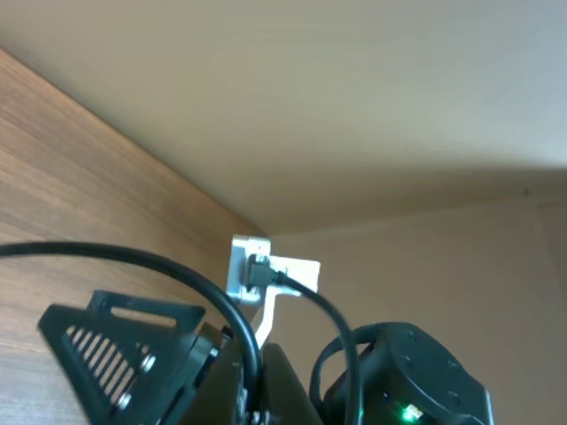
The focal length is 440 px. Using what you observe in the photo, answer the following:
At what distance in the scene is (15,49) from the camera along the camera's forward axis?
1.909ft

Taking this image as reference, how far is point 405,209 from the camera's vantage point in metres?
1.08

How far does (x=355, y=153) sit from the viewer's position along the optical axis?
854mm

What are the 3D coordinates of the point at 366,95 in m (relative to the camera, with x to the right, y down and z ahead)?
(0.129, -0.184, 0.697)

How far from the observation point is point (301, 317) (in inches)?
43.95

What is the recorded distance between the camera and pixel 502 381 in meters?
0.89

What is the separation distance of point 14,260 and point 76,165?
7.00 inches

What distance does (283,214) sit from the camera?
43.33 inches

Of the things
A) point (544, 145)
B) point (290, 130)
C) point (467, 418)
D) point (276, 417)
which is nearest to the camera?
point (276, 417)

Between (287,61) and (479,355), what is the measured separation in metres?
0.71

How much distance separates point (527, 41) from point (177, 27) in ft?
1.54

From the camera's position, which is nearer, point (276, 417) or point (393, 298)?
point (276, 417)

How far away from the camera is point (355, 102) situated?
714mm

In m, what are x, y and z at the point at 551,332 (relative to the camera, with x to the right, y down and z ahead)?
(0.524, 0.235, 0.889)

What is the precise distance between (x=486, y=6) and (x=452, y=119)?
0.781 feet

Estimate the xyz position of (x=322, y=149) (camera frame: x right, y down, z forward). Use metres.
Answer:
(0.073, -0.119, 0.836)

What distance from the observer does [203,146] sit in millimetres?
814

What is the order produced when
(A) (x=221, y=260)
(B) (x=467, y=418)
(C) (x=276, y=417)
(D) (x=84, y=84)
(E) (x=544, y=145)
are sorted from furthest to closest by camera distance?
(A) (x=221, y=260), (E) (x=544, y=145), (D) (x=84, y=84), (B) (x=467, y=418), (C) (x=276, y=417)

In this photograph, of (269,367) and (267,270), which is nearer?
(269,367)

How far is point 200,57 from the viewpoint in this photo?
610 mm

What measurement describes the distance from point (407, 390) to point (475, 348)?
0.82 meters

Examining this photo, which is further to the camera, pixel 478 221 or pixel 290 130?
pixel 478 221

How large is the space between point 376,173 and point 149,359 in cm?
77.6
